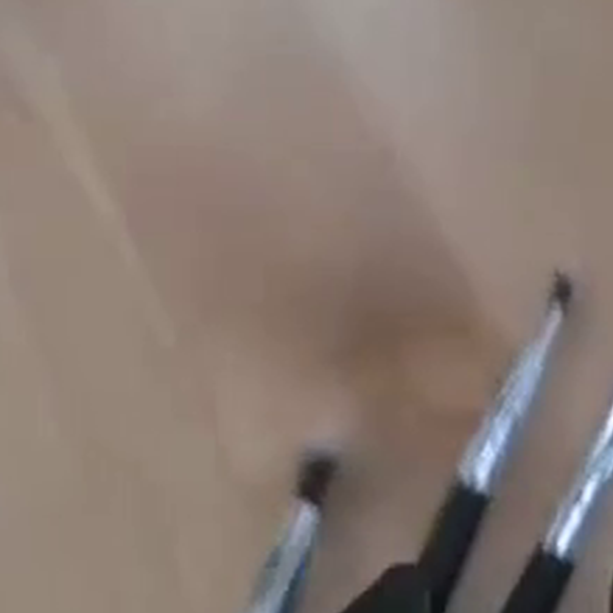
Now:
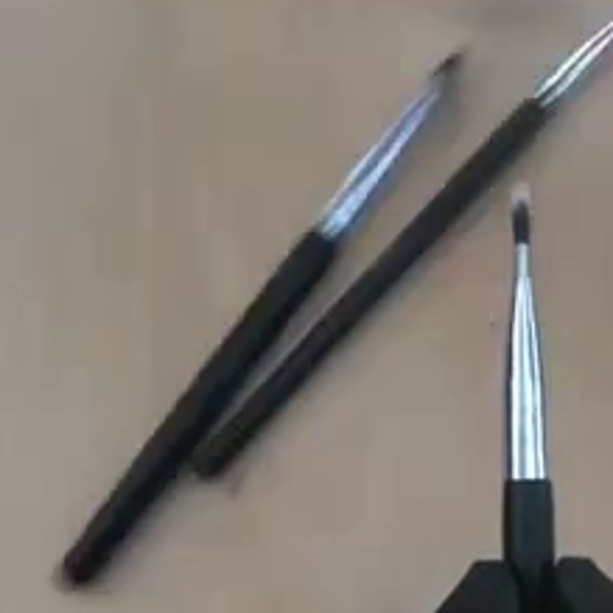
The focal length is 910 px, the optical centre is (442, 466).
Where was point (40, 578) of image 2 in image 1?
out of view
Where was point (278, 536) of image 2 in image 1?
out of view
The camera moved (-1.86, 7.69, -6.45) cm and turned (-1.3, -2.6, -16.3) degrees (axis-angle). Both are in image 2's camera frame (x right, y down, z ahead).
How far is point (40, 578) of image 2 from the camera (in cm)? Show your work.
Match in image 1: out of view, so can't triangulate
Depth by eye: about 17.4 cm
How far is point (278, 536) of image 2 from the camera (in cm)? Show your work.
Match in image 1: out of view, so can't triangulate
Depth by eye: about 17.1 cm
